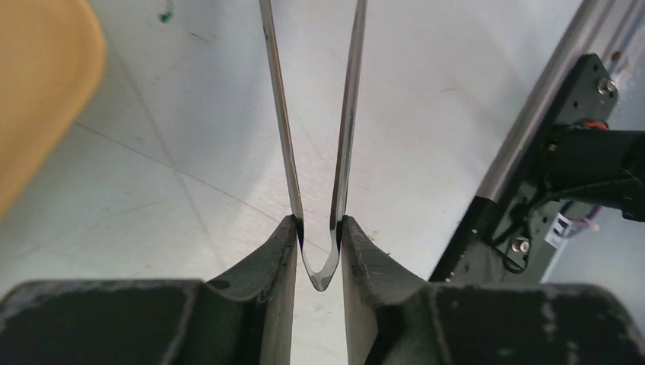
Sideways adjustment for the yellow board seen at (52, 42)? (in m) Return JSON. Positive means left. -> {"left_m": 0.12}
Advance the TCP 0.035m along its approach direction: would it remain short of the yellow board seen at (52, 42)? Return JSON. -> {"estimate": true}
